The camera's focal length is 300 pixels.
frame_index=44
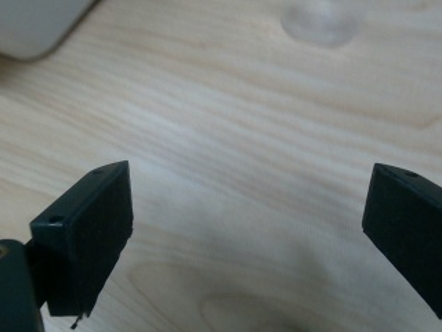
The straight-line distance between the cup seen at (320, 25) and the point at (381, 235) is 6 in.
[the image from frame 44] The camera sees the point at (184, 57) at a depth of 7 in.
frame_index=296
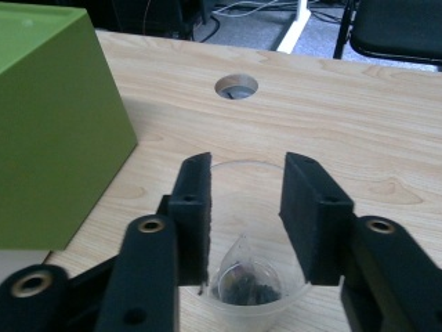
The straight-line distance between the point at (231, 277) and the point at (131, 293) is 5 in.
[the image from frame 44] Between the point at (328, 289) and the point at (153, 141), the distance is 4 in.
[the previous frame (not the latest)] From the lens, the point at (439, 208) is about 3 in away.
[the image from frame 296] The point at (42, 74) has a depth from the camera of 7 in.
